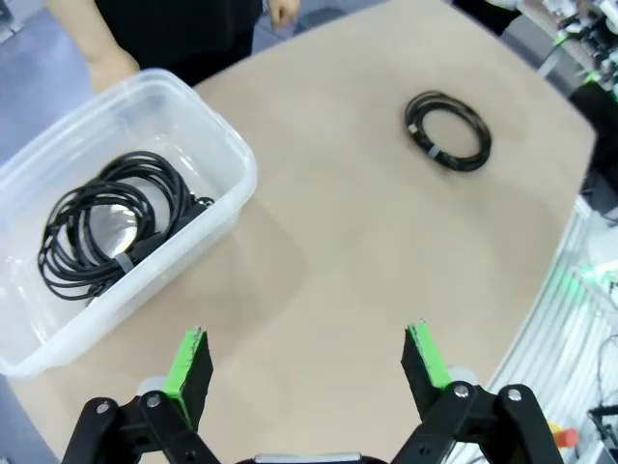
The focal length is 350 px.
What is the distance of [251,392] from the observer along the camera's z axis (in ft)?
1.13

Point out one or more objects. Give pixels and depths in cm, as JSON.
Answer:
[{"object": "coil", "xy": [446, 130], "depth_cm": 53.8}, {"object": "bin", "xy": [229, 164], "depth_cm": 36.3}]

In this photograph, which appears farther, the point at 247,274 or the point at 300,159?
the point at 300,159

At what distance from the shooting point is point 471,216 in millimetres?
480

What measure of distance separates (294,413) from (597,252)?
0.81m

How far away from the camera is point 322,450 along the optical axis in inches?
12.98

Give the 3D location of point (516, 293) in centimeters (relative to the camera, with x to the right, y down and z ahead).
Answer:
(30.2, 8.2, 44.4)

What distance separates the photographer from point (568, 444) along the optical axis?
0.40m

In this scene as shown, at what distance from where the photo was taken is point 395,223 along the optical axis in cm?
45.2

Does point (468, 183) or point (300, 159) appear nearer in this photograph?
point (300, 159)

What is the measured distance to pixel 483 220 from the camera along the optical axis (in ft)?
1.58

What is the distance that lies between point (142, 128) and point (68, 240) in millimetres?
168

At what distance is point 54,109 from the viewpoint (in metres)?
1.37

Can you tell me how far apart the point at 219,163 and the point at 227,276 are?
128 mm

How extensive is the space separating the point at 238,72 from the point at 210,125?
0.22 metres

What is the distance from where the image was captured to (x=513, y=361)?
0.56m

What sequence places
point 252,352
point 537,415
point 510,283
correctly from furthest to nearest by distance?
point 510,283
point 252,352
point 537,415

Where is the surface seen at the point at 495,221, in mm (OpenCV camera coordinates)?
(287, -24, 485)
